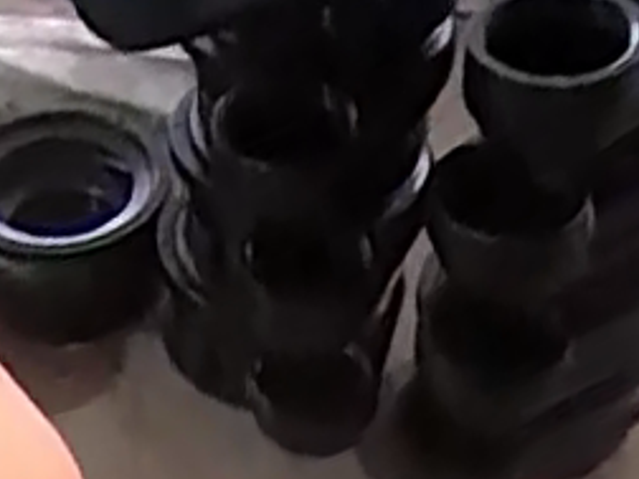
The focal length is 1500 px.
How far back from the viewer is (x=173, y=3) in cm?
67.5

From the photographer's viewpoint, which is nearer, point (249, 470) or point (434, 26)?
point (434, 26)

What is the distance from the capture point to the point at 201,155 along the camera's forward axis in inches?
33.43

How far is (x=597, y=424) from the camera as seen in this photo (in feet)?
2.77

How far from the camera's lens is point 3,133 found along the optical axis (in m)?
0.98

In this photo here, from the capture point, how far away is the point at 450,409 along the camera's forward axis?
0.77 m

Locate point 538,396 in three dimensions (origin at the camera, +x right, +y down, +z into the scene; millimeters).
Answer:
(108, 78, 760)

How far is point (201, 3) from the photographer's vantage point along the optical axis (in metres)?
0.68

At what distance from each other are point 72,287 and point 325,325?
8.38 inches

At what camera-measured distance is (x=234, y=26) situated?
71.8 cm

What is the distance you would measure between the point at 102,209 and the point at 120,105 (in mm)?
123

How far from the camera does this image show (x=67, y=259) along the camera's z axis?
919 mm

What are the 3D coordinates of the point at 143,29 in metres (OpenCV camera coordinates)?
(-0.081, -0.097, 0.684)

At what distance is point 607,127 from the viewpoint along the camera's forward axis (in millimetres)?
631

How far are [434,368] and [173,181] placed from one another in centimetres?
23.2

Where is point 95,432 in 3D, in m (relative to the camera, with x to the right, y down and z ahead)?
(-0.134, 0.115, 0.889)

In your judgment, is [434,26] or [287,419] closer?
[434,26]

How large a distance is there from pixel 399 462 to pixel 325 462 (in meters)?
0.06

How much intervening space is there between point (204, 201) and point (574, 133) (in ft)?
0.93

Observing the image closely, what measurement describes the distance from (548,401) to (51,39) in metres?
0.46
